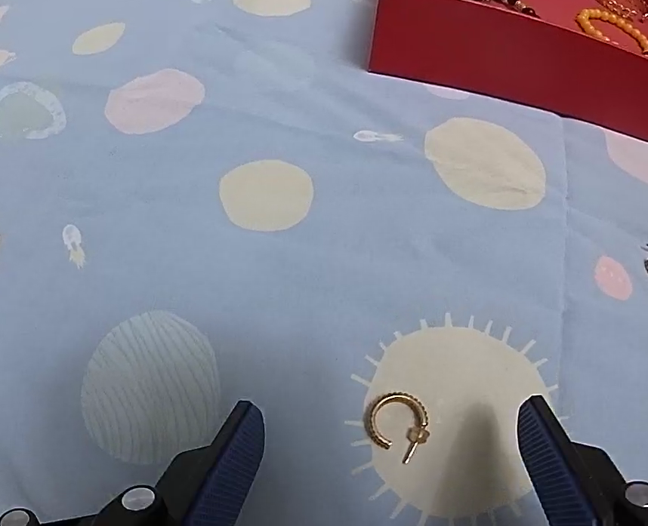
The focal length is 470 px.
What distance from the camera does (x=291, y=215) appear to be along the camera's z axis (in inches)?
6.55

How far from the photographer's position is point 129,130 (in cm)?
18.7

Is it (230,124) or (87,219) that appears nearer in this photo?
(87,219)

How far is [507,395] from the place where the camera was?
13.5cm

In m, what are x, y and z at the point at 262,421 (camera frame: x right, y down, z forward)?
(-0.018, 0.043, 0.121)

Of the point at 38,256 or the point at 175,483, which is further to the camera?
the point at 38,256

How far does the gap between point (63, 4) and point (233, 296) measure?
0.274 m

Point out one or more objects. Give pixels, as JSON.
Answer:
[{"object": "gold hoop earring", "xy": [399, 423]}]

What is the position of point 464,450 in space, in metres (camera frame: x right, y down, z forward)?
(0.041, 0.056, 0.126)

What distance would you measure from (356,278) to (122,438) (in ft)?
0.300

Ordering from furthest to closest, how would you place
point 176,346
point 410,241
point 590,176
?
point 590,176 → point 410,241 → point 176,346

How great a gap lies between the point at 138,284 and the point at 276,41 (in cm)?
14.6

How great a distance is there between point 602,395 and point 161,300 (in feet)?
0.501

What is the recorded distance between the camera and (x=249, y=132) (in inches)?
7.35

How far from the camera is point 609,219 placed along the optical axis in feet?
0.566

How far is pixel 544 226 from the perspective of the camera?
0.552ft

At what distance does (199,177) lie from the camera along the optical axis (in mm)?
174

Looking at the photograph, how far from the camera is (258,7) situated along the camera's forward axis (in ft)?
0.789
